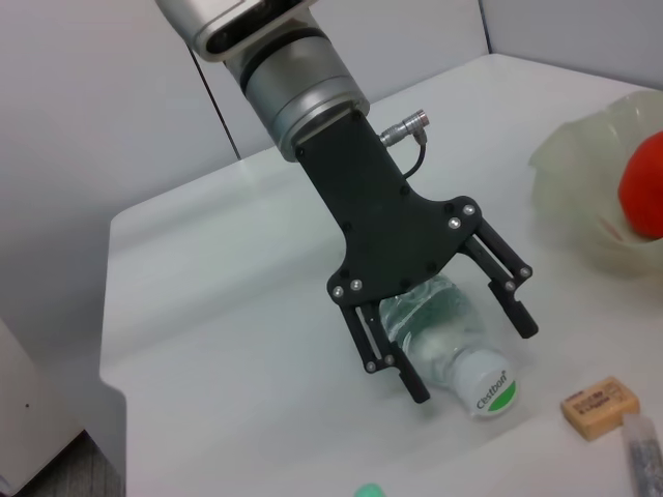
The direct distance between the point at <239, 173> and the orange at <644, 186> works out to 0.548 metres.
The direct distance between the point at <641, 421> and the point at <243, 170> works out to 0.633 metres.
The direct distance between the point at <166, 383> and the point at <67, 135> works out to 0.466 metres.
The direct distance between the point at <592, 105> and the point at <249, 78> works out to 0.466 metres.
The image puts the orange at <644, 186> at a depth of 0.418 metres.
Seen from the camera, the point at <166, 383> lies at a depth of 0.485 metres.
